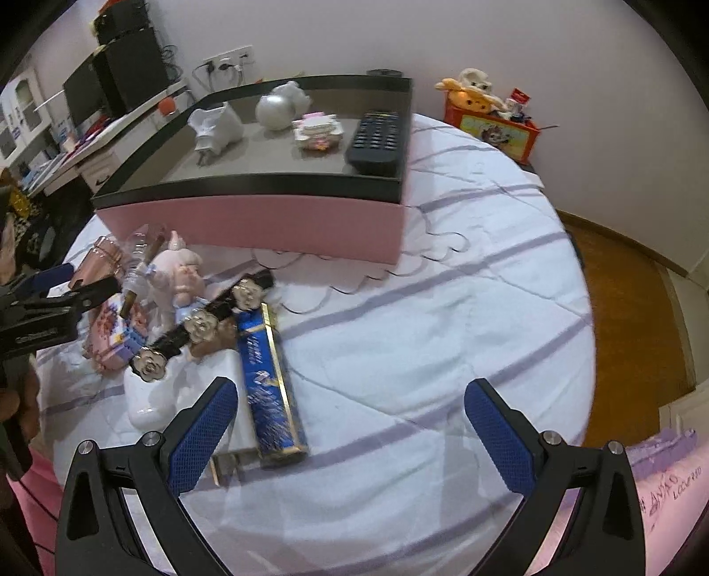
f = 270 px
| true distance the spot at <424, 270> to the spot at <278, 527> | 0.161 m. |
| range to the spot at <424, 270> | 0.159 m. |
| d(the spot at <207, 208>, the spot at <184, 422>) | 0.132 m. |
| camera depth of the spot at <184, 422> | 0.071 m. |
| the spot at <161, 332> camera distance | 0.148 m. |
